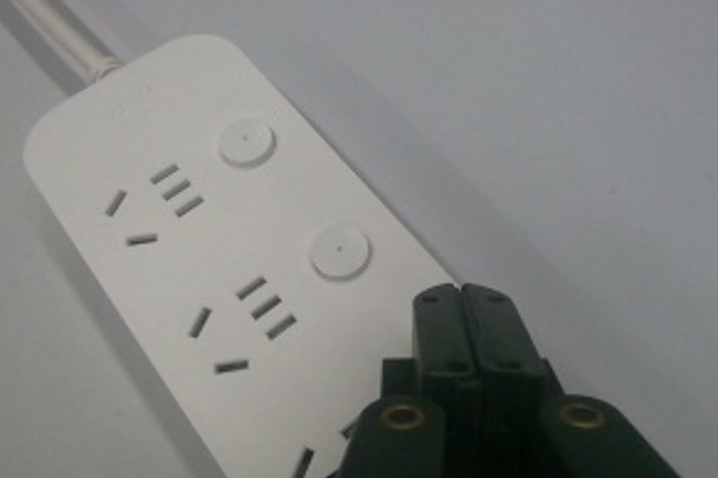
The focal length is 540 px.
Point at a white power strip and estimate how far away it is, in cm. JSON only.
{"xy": [210, 247], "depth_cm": 13.2}
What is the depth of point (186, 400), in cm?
11.9
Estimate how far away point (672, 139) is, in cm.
17.9
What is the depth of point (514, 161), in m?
0.18
